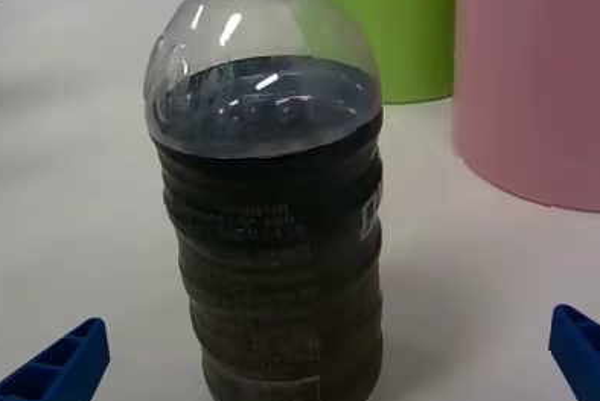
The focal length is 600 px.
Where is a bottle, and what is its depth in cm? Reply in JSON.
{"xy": [264, 122], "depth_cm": 14.9}
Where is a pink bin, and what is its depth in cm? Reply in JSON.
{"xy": [576, 28], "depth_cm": 27.3}
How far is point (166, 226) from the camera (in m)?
0.328
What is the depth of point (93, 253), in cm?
31.2
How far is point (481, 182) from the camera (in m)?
0.350
